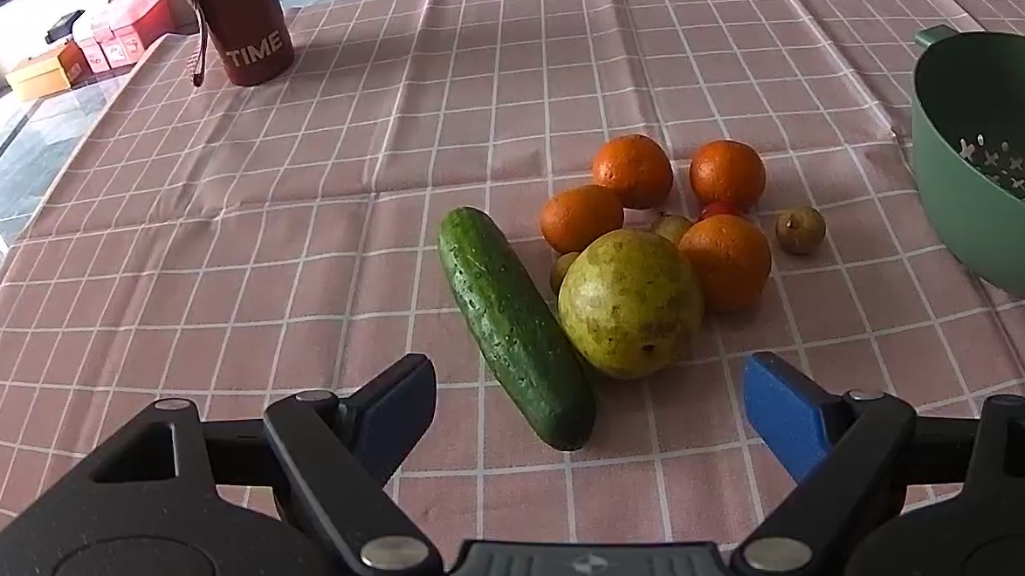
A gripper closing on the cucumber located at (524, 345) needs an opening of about 3.6 cm.
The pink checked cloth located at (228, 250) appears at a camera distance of 38.6 cm.
